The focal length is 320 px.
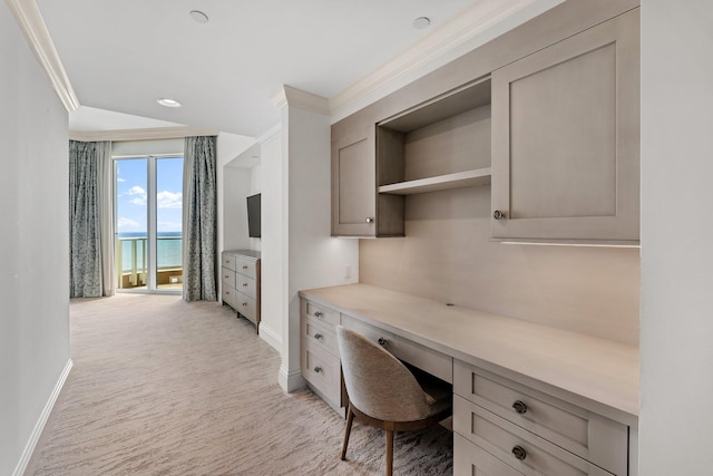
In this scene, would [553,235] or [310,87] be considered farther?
[310,87]

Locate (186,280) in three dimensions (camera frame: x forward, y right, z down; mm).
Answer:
(5523, -2946, 734)

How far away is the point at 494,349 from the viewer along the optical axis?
4.20 ft

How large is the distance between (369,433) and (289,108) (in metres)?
2.34

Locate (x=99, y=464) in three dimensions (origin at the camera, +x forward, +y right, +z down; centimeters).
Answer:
(174, -140, 124)

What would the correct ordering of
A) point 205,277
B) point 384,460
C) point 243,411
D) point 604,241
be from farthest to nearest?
point 205,277 > point 243,411 > point 384,460 > point 604,241

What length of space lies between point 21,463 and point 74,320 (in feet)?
11.4

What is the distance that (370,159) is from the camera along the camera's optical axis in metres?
2.24

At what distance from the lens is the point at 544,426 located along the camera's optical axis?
3.47ft

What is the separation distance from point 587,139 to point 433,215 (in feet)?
3.50

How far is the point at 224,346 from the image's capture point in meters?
3.49

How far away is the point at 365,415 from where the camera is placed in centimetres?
163

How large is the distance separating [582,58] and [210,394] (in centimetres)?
302

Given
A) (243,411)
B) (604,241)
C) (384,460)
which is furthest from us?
(243,411)

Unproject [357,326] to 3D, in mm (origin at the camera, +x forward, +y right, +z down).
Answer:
(1927, 3, 532)

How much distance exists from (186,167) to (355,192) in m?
4.46

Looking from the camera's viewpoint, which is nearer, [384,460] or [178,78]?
[384,460]

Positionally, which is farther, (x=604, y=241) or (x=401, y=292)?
(x=401, y=292)

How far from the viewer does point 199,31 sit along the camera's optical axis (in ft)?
5.73

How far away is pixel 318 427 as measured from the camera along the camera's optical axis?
2062 mm

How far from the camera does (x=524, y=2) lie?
1357 mm

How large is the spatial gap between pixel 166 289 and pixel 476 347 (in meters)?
6.21

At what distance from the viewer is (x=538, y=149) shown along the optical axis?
1.31 m
